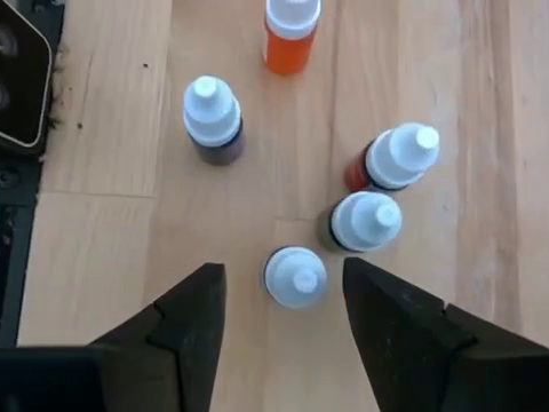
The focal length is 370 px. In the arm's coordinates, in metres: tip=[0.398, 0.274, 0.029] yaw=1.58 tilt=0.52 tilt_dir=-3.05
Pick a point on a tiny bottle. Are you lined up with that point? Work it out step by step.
Tiny bottle: pixel (358, 224)
Spot straight below the gripper: (285, 271)
Offset right in the picture ~ 0.020 m
Offset up in the picture ~ 0.013 m
Picture right, in the arm's axes = (cos(yaw), sin(yaw)) = (cos(1.58), sin(1.58)) = (-0.009, 1.000)
Picture up, in the arm's axes = (-sin(yaw), cos(yaw)) = (-1.000, -0.009)
Move = offset right * picture right + offset up * picture up = 0.020 * (-0.009, 1.000) + 0.013 * (-1.000, -0.009) = (-0.013, 0.020) m
Goal = tip + move = (0.398, 0.274) + (-0.013, 0.020) = (0.385, 0.294) m
Length of the move = sqrt((-0.013)**2 + 0.020**2) = 0.024 m
Lined up (within 0.02 m)? 0.024 >= 0.02, so no
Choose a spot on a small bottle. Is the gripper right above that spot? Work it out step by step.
Small bottle: pixel (211, 110)
Spot straight below the gripper: (285, 271)
Offset right in the picture ~ -0.021 m
Offset up in the picture ~ 0.044 m
Picture right, in the arm's axes = (cos(yaw), sin(yaw)) = (cos(1.58), sin(1.58)) = (-0.009, 1.000)
Picture up, in the arm's axes = (-sin(yaw), cos(yaw)) = (-1.000, -0.009)
Move = offset right * picture right + offset up * picture up = -0.021 * (-0.009, 1.000) + 0.044 * (-1.000, -0.009) = (-0.044, -0.021) m
Goal = tip + move = (0.398, 0.274) + (-0.044, -0.021) = (0.354, 0.253) m
Length of the move = sqrt((-0.044)**2 + (-0.021)**2) = 0.049 m
Lined up (within 0.02 m)? 0.049 >= 0.02, so no
